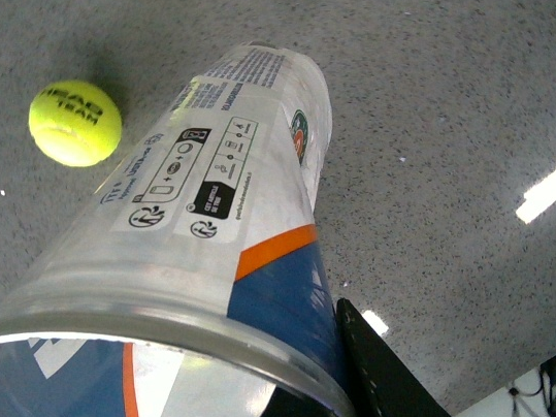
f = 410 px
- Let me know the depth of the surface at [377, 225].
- Around 0.356 m
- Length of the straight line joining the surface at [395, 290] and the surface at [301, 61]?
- Around 0.242 m
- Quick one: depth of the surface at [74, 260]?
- Around 0.072 m
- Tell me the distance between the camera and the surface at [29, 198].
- Around 0.386 m
